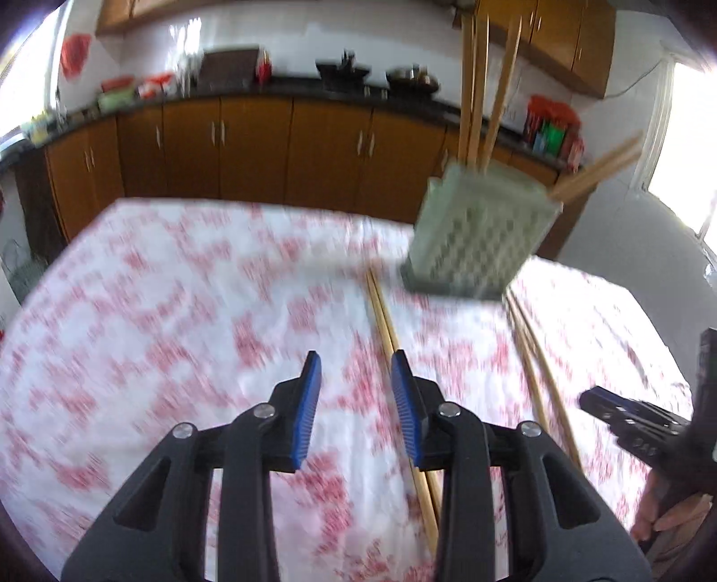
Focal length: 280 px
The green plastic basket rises 0.139 m from the tabletop.
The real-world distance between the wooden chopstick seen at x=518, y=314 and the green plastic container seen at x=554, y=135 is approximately 1.938 m.
